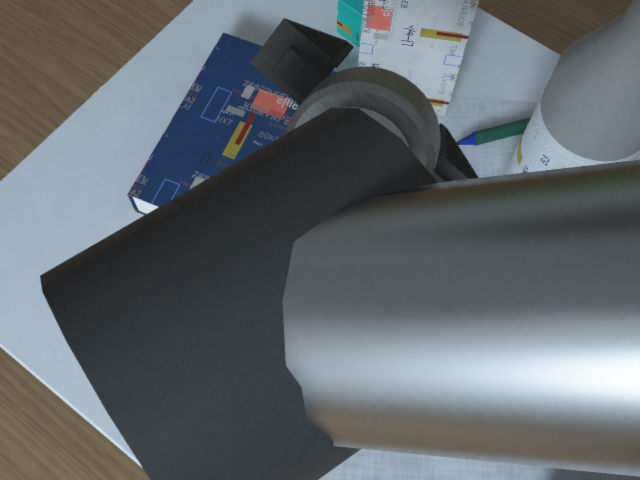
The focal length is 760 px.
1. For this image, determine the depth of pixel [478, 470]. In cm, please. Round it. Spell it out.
Fifty-seven centimetres.
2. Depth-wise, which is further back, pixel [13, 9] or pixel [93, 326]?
Pixel [13, 9].
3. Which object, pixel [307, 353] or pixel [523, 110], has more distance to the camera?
Pixel [523, 110].
